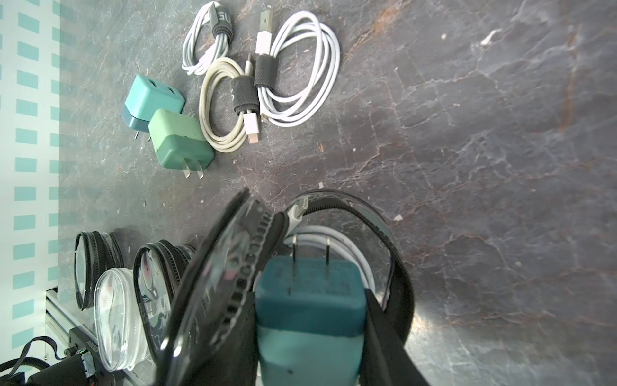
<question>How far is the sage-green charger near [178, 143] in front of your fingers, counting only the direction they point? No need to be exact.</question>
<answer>In the pointing direction, the distance still to close between the jaws and the sage-green charger near [178, 143] is 0.11 m.</answer>
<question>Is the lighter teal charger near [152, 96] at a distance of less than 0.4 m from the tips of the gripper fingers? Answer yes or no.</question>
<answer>yes</answer>
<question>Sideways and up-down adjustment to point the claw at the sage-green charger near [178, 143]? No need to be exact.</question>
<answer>The alignment correction needed for the sage-green charger near [178, 143] in the gripper's own frame is 0.11 m to the left and 0.04 m up.</answer>
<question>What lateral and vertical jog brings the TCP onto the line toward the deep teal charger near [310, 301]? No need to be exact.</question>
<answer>The in-plane displacement between the gripper axis and the deep teal charger near [310, 301] amounts to 0.00 m to the right and 0.02 m up.</answer>
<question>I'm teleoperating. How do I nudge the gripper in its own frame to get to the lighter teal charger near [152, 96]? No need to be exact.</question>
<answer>Using the gripper's own axes, the move from the fingertips to the lighter teal charger near [152, 96] is 0.15 m to the left, 0.07 m up and 0.16 m forward.</answer>
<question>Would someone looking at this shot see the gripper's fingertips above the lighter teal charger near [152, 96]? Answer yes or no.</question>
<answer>No.</answer>
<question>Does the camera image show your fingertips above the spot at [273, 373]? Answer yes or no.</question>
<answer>Yes.</answer>
